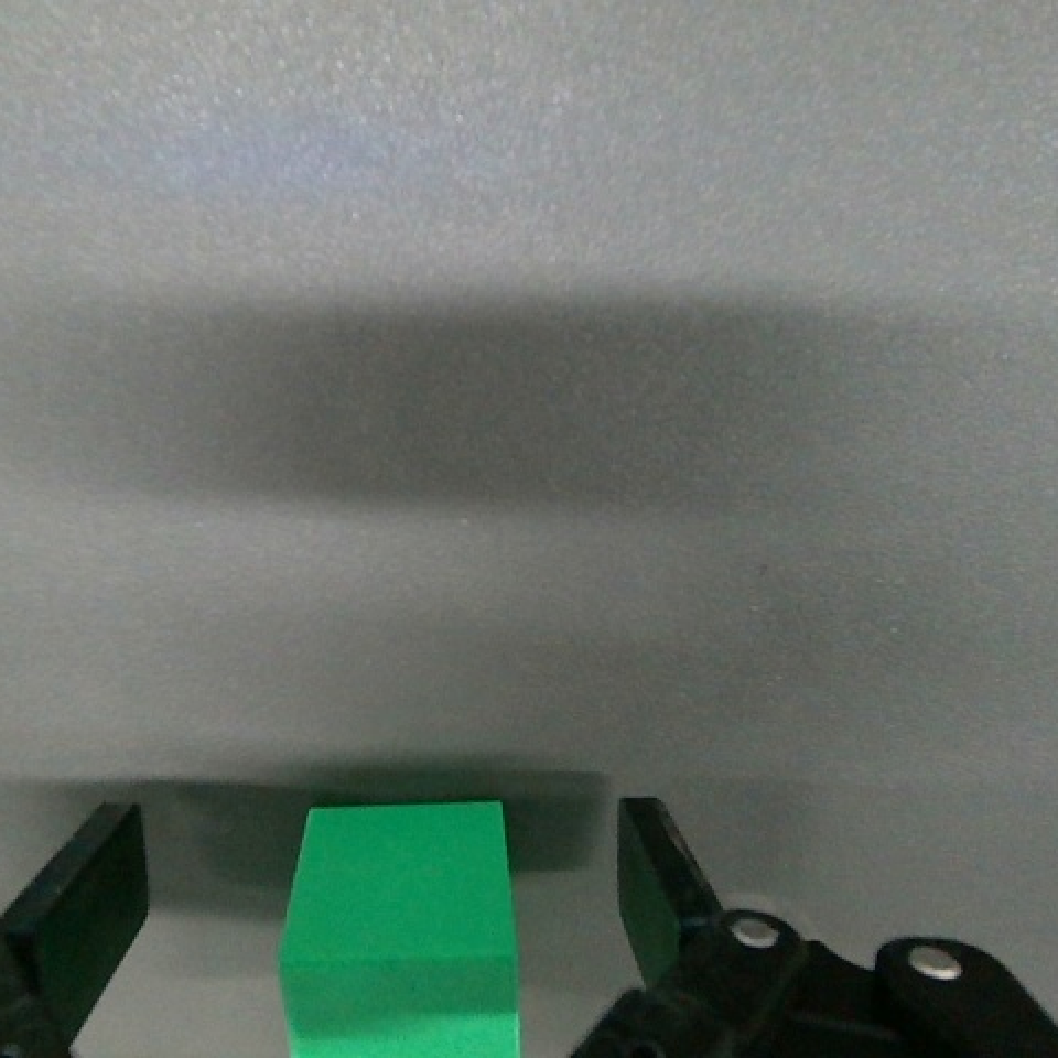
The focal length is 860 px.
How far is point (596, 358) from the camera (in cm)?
12.5
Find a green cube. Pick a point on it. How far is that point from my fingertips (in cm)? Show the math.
Where the fingertips would meet: pixel (385, 861), depth: about 16.4 cm
Green cube: pixel (400, 968), depth: about 12.3 cm
Ahead = object depth - fingertip depth = 12.3 - 16.4 = -4.1 cm
Right of the fingertips: about 0.5 cm
Down from the fingertips: about 0.0 cm
Total distance = sqrt(ahead^2 + right^2 + down^2) = sqrt((-4.1)^2 + 0.5^2 + 0.0^2) = 4.1 cm
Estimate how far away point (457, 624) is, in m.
0.14
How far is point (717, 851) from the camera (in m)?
0.15
